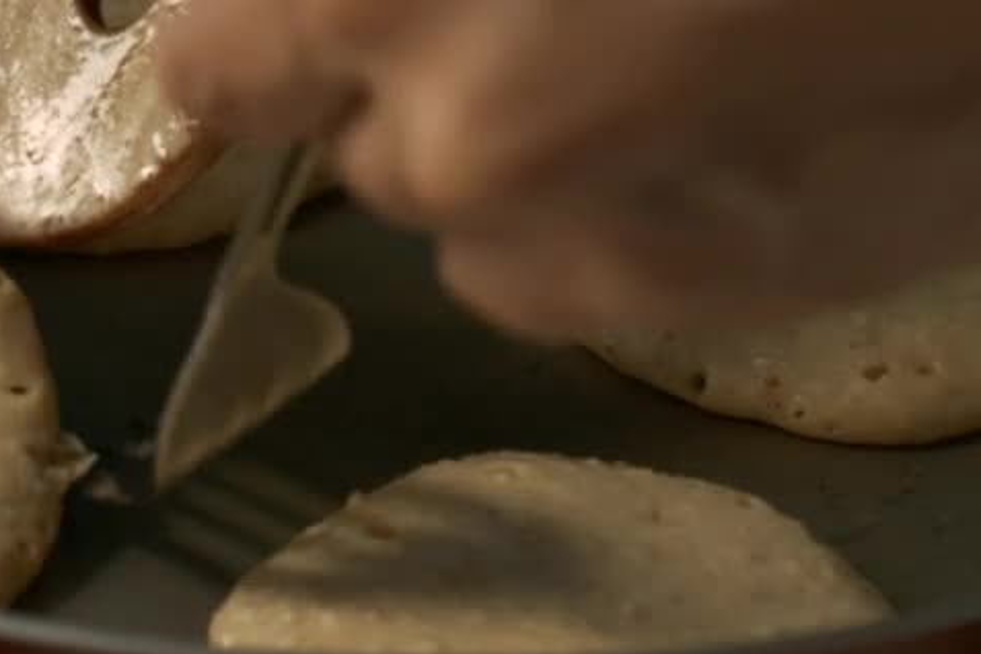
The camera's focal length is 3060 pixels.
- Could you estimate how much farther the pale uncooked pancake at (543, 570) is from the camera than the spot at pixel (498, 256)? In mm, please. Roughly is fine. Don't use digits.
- ninety-five millimetres
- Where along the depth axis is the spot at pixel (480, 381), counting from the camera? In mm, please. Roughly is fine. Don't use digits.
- four hundred seventy-one millimetres
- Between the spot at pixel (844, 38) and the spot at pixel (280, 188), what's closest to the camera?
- the spot at pixel (844, 38)
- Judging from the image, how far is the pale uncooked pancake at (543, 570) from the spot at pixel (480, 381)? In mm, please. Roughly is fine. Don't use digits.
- fifty-nine millimetres
